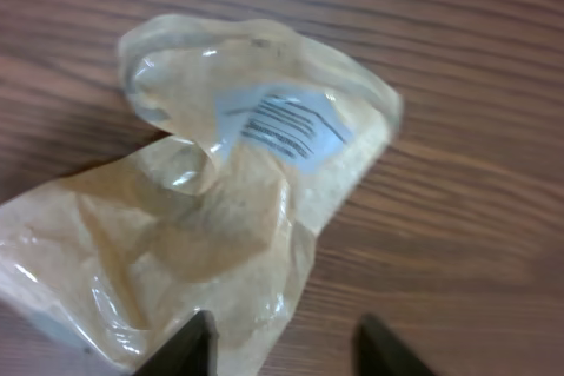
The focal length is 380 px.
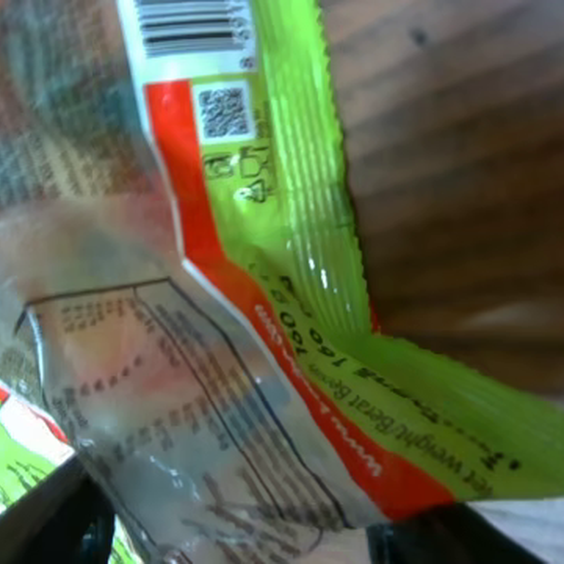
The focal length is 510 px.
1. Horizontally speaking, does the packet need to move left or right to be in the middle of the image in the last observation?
right
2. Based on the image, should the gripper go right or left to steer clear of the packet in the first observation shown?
right
